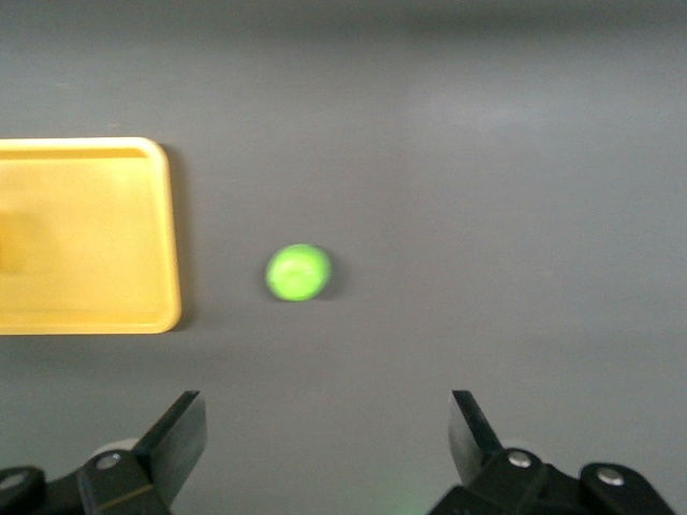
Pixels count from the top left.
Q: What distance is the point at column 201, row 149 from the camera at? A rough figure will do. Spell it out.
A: five hundred fifty-six millimetres
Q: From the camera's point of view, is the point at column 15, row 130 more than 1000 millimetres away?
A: no
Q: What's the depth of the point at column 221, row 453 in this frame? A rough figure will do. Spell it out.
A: six hundred thirty-two millimetres
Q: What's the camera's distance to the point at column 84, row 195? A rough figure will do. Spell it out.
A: five hundred sixty-seven millimetres
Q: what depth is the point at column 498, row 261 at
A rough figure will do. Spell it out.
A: five hundred seventy-six millimetres
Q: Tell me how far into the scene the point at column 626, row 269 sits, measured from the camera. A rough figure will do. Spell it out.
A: five hundred seventy-six millimetres
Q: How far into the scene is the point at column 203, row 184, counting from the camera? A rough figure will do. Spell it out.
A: five hundred sixty-four millimetres
